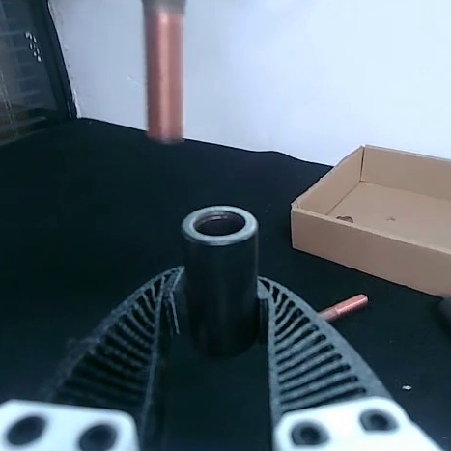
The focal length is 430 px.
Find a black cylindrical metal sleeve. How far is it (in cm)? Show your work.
Location: (220, 323)
Opposite edges: (219, 207), (221, 356)
Apparent size = √((221 − 219)² + (356 − 207)²) = 149 px
Physical size ≈ 4.1 cm
Distance from the camera = focal length × physical size ÷ apparent size = 430 × 4.1 ÷ 149 = 11.8 cm
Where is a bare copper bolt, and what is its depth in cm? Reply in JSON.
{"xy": [357, 301], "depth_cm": 31.3}
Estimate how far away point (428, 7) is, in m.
0.396
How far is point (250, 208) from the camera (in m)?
0.458
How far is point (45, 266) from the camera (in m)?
0.389
